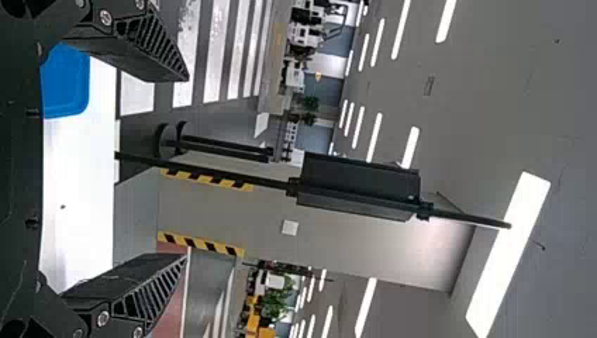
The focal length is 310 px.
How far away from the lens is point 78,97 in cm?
42.9

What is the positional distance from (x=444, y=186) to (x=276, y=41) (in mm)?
5136

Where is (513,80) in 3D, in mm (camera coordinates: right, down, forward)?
(1706, -692, 2402)

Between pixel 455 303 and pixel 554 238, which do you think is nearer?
pixel 554 238

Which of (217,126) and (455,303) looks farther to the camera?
(217,126)

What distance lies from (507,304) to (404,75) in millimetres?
4305

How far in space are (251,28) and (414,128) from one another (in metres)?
2.867

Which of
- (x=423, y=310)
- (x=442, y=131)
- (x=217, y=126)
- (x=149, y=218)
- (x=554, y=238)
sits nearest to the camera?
(x=554, y=238)

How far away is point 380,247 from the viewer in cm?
259.1

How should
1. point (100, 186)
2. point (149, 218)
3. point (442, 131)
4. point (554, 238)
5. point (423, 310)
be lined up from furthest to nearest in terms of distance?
point (442, 131) → point (423, 310) → point (149, 218) → point (554, 238) → point (100, 186)

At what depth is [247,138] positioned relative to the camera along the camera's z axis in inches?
231.27

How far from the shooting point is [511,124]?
231.4 cm

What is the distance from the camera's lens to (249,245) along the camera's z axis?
2.636 meters

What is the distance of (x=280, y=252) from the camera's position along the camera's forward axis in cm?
264.2

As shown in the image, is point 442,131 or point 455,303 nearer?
point 455,303

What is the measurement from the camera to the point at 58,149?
497 mm

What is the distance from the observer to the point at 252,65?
522.1cm

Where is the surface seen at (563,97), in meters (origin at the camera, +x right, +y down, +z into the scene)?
(1.650, -0.436, 1.879)

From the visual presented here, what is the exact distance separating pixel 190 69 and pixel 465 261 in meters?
2.928

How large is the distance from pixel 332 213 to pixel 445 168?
1.509m

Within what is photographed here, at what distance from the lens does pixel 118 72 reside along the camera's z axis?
1.762 m

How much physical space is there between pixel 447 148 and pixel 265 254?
223.3 centimetres

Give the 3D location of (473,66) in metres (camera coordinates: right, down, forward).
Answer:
(1.771, -1.024, 3.062)
